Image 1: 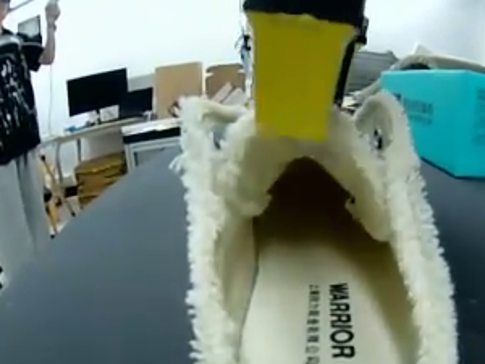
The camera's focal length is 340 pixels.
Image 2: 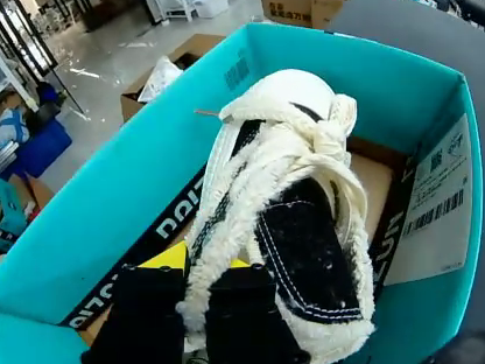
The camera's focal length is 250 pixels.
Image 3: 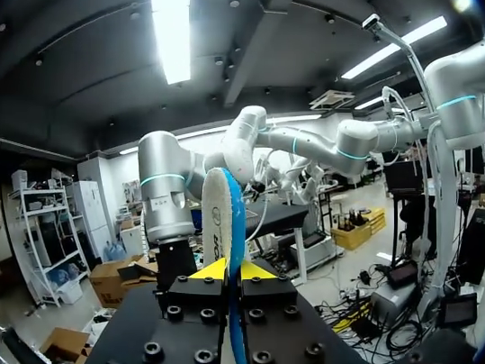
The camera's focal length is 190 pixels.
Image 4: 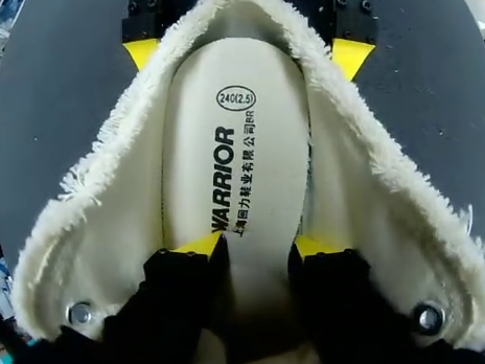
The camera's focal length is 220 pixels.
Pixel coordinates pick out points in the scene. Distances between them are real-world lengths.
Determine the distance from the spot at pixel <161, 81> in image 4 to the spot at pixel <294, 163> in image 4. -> About 6.6cm
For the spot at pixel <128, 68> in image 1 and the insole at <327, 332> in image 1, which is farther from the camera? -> The spot at pixel <128, 68> in image 1
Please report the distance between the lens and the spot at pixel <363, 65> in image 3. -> About 224.0cm
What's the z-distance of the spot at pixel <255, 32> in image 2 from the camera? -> About 20.7cm
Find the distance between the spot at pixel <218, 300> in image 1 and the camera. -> About 8.9cm
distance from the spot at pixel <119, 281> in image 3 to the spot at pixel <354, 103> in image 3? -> About 688.9cm
